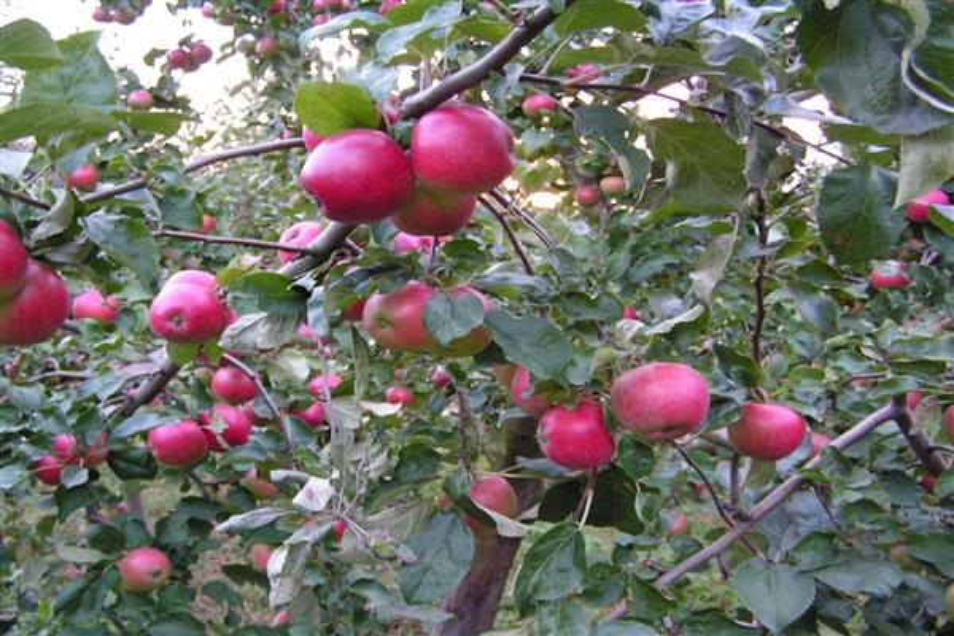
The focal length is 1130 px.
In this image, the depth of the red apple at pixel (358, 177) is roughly 71.6 centimetres.
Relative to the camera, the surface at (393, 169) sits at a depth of 73.6 centimetres.
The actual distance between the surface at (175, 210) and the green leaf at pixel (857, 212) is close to 55.7 centimetres.
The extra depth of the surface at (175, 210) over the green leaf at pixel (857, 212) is 15.7 centimetres.
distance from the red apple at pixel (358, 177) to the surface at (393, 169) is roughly 2.9 centimetres
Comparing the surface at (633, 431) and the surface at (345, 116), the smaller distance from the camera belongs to the surface at (345, 116).
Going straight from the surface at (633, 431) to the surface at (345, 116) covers 32.4 centimetres.
